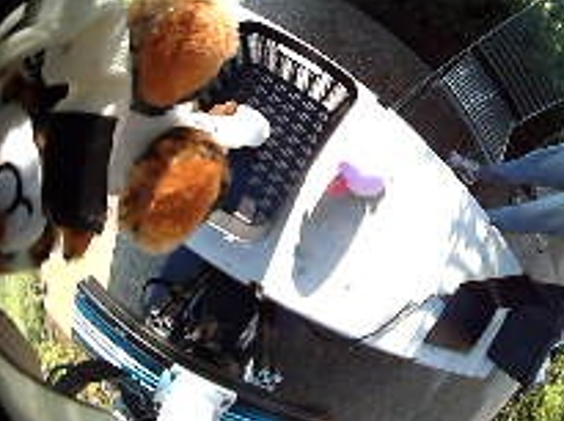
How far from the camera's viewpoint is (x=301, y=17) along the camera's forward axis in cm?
93.6

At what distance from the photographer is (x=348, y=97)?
0.378m

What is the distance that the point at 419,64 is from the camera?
976mm

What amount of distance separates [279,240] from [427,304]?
1.685 feet

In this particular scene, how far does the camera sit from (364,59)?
96.1 centimetres

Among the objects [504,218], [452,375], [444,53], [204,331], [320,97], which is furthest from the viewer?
[452,375]

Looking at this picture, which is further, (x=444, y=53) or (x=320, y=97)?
(x=444, y=53)

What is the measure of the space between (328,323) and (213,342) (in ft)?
1.066

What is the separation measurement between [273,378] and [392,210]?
488 mm

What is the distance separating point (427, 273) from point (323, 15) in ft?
4.860

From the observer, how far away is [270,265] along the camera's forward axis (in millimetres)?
499

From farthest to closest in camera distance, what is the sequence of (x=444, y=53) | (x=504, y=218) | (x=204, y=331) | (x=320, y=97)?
1. (x=444, y=53)
2. (x=504, y=218)
3. (x=204, y=331)
4. (x=320, y=97)

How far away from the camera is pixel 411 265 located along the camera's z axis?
50.7 centimetres

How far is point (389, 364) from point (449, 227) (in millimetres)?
1151

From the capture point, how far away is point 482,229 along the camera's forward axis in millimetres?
518

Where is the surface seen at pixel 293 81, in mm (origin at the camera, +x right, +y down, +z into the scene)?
(15, -308, 446)

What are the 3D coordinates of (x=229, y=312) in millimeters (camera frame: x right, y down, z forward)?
(-187, 341, 669)

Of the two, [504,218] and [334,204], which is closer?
[334,204]

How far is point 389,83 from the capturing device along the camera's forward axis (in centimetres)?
97.4

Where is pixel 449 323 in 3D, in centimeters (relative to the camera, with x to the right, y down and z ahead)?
(56.0, 40.6, 51.2)

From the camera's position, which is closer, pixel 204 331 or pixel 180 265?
pixel 204 331

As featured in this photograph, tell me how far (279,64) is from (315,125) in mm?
167

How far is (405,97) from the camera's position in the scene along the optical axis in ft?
2.982
